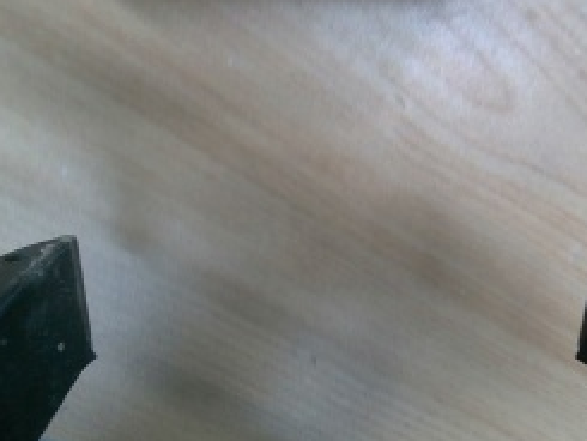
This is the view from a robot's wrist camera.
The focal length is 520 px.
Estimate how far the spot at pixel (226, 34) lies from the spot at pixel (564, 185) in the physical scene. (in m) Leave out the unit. 0.083
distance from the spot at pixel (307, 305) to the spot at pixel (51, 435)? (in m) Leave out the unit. 0.071
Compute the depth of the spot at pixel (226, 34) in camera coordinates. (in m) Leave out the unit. 0.105
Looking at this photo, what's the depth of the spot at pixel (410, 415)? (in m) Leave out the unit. 0.135
